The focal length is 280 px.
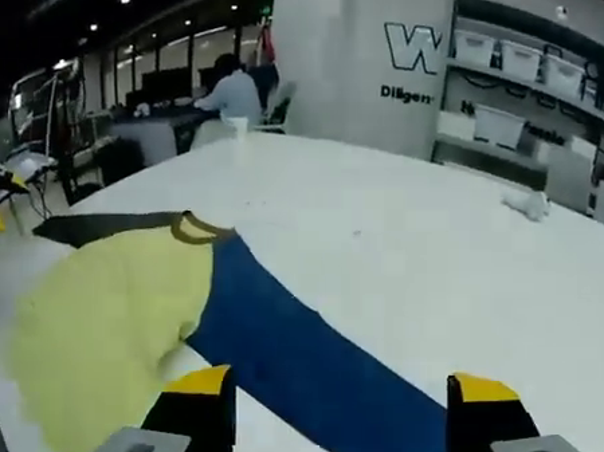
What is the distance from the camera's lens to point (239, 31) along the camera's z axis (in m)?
3.142

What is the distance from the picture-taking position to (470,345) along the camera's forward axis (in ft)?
0.866

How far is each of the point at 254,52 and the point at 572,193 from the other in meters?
2.846

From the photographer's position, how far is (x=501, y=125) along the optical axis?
1.619 metres

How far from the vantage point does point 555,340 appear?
24.4 centimetres

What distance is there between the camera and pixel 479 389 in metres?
0.076

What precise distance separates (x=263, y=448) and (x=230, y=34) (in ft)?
14.110

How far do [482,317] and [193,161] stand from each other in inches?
33.50

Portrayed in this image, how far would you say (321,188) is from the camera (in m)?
0.642

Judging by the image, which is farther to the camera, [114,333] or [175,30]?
[175,30]

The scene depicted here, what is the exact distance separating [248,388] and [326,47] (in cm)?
259.0

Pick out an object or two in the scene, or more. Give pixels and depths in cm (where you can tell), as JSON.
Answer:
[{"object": "garment", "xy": [118, 311], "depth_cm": 30.2}, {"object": "table", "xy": [494, 271], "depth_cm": 38.0}, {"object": "seated person", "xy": [236, 90], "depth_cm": 200.5}, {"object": "shelving", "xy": [577, 107]}]

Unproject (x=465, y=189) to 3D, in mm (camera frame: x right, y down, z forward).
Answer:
(444, -106, 686)

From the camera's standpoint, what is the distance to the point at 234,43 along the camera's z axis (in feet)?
10.660

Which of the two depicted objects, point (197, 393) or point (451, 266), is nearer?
point (197, 393)

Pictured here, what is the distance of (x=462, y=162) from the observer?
2.079 metres

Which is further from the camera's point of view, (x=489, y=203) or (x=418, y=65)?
(x=418, y=65)

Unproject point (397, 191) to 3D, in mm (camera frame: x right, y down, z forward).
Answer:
(226, -85, 644)
